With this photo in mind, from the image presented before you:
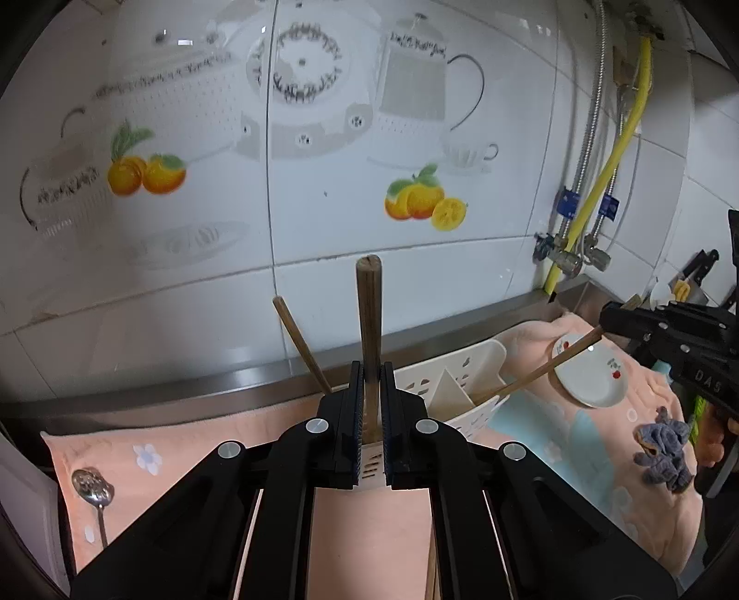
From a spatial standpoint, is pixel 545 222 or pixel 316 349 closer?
pixel 316 349

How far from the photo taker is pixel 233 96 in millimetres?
138

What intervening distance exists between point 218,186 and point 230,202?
16mm

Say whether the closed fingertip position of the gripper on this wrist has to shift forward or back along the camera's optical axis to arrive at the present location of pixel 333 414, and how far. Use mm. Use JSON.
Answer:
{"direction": "back", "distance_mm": 43}

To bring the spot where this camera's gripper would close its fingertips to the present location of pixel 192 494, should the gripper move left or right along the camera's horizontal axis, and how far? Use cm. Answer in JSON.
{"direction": "left", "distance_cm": 4.4}

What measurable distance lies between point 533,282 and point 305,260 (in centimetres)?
38.5

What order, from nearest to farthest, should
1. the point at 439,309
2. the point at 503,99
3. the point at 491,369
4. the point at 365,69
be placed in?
the point at 365,69, the point at 503,99, the point at 491,369, the point at 439,309

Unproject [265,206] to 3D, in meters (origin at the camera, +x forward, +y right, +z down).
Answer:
(0.195, -0.079, -0.069)

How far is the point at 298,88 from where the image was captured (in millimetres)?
154

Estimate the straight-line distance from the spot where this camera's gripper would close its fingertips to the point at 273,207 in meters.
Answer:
0.14

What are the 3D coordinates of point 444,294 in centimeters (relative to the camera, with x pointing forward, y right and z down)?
(33.9, 8.7, -0.5)

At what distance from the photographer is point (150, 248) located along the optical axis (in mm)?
166

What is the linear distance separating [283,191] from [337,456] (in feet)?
0.60

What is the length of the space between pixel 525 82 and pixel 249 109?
0.28m

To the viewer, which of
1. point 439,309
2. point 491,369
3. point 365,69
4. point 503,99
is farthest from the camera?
point 439,309

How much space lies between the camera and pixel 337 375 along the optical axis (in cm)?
29.0

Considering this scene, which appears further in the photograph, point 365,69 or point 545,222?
point 545,222

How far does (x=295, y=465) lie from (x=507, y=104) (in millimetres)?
337

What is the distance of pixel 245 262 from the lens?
0.21m

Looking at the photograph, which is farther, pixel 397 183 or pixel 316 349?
pixel 316 349

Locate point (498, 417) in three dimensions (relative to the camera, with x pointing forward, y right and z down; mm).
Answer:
(363, 185, 175)

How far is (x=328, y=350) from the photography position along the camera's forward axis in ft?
1.00

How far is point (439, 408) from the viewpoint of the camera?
0.29 meters

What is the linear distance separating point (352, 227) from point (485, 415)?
219 millimetres

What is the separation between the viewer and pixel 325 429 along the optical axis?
0.252 ft

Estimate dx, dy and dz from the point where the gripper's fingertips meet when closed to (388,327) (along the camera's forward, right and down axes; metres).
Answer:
(0.195, 0.019, -0.002)

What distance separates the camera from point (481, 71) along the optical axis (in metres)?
0.19
